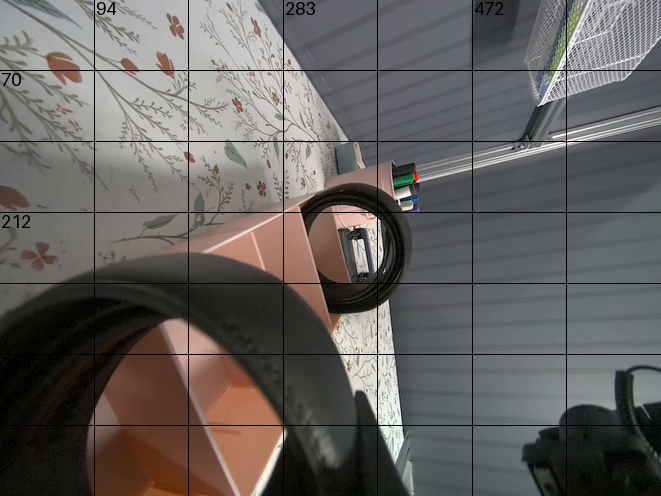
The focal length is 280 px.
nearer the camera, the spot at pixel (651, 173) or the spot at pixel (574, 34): The spot at pixel (574, 34).
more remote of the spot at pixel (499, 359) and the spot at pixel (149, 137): The spot at pixel (499, 359).
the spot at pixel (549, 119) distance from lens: 65.1 centimetres.
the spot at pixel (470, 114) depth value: 65.3 centimetres.
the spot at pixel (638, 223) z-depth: 67.5 centimetres.
